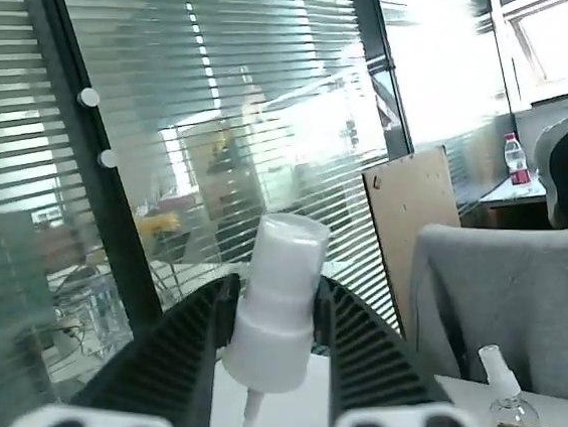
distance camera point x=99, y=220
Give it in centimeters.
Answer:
76.0cm
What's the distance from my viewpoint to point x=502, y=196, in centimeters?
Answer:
163.6cm
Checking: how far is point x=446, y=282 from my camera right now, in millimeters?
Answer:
619mm
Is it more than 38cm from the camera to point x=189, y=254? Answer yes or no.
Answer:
yes
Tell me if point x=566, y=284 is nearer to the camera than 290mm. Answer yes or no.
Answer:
no
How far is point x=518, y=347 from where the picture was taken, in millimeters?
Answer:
561mm
